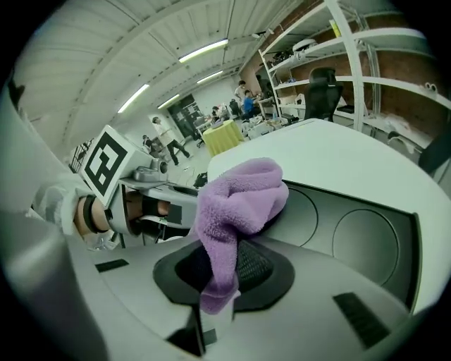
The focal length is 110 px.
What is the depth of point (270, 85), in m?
2.525
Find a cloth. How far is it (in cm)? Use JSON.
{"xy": [221, 138], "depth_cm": 169.0}
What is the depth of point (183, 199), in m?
0.103
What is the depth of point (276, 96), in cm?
205.6
